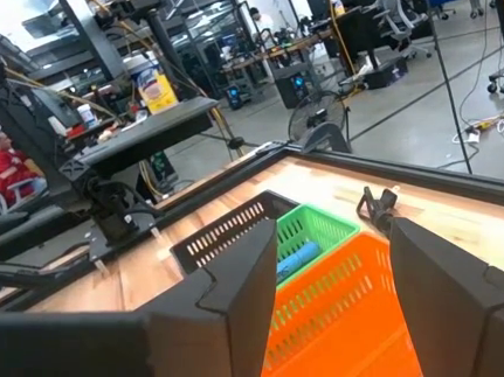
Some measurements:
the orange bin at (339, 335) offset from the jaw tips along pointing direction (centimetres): 15.1
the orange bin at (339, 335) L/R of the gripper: right
